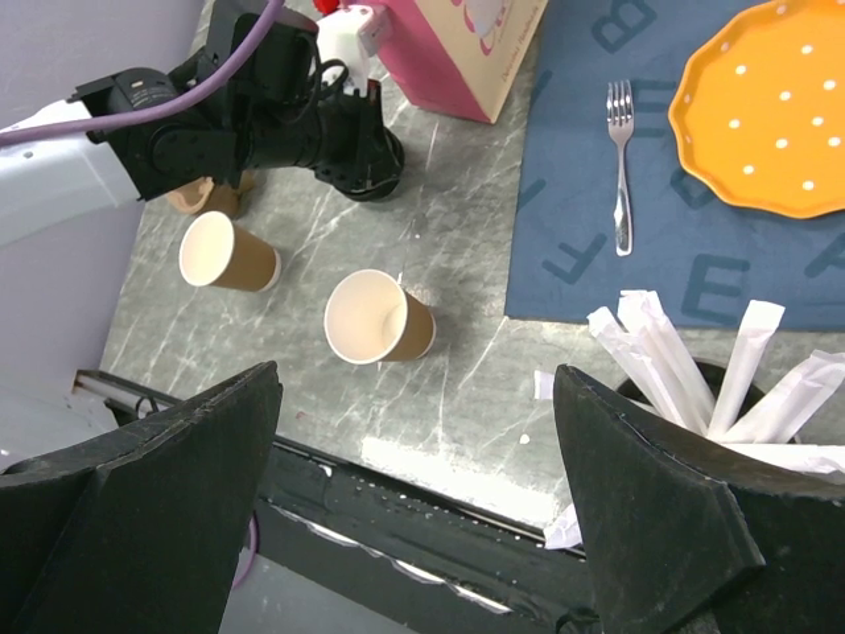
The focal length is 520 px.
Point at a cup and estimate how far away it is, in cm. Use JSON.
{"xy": [221, 256], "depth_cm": 58.1}
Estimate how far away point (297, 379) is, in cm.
61.6
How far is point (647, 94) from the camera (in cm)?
48.3
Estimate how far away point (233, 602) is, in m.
0.592
